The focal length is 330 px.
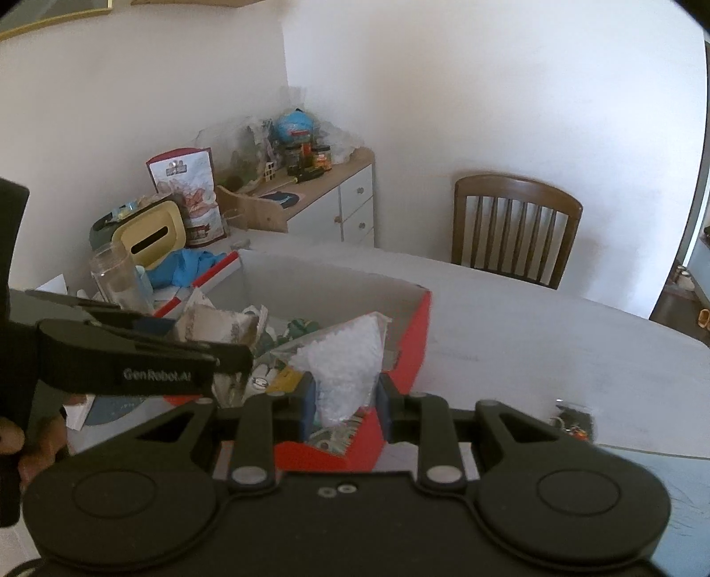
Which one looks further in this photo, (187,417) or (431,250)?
(431,250)

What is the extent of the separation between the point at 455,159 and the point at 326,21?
28.05 inches

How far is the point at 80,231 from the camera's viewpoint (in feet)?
1.856

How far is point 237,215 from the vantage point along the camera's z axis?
673 mm

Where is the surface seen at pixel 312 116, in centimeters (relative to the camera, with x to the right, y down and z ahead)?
(-14.2, -73.4, 114.5)

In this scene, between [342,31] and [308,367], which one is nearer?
[308,367]

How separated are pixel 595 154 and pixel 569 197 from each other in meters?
0.204

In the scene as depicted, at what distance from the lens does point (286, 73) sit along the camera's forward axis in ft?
3.481

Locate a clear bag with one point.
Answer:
(348, 367)

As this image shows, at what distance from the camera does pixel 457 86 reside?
883 mm

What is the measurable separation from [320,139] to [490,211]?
64.9 centimetres

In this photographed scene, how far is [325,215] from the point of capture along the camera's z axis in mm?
915

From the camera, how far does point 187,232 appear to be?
0.680 meters

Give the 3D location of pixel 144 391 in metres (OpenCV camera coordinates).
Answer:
(-0.088, 0.038, 0.120)

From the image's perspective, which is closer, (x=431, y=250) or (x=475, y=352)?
(x=475, y=352)

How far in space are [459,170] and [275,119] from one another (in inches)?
27.86

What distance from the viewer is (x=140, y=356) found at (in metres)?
0.116

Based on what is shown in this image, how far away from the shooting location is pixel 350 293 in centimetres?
40.2
